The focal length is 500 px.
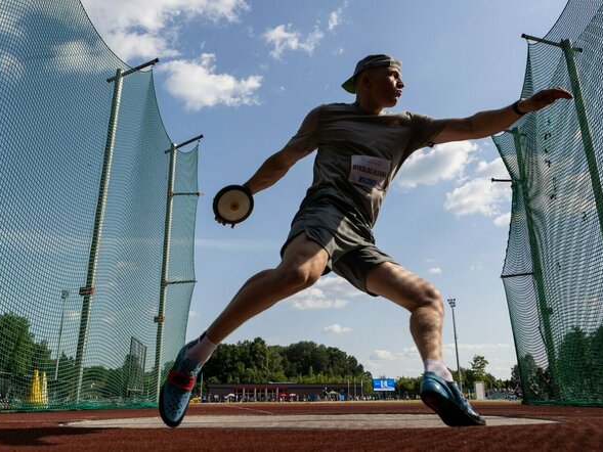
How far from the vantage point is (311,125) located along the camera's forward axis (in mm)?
2970

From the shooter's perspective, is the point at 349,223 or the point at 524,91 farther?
the point at 524,91

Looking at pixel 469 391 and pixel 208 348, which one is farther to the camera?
pixel 469 391

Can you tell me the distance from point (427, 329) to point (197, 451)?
122 cm

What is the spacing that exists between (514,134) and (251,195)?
314 inches

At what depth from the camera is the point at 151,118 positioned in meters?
10.0

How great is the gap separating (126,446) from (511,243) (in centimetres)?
944

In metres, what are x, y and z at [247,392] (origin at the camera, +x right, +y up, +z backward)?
(-7.87, -24.19, -72.69)

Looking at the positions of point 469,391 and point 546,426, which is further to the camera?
point 469,391

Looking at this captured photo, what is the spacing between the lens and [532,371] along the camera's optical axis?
9.59 meters

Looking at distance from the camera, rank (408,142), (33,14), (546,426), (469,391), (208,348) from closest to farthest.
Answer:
(546,426) → (208,348) → (408,142) → (33,14) → (469,391)

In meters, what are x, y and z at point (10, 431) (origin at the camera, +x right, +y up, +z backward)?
(-1.41, -1.00, -2.46)

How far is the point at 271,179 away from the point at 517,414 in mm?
3387

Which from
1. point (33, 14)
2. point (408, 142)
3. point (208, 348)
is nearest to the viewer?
point (208, 348)

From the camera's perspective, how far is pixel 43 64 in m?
6.20

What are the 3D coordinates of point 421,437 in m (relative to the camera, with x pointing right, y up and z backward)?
(0.43, -0.76, -1.77)

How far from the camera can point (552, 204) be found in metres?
7.76

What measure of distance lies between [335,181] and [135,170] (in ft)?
23.9

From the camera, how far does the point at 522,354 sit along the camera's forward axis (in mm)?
10042

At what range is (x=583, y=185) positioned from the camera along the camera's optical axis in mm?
6500

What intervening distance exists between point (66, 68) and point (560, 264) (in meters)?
7.75

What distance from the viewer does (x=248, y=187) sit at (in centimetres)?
303

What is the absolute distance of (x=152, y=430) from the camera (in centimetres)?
248
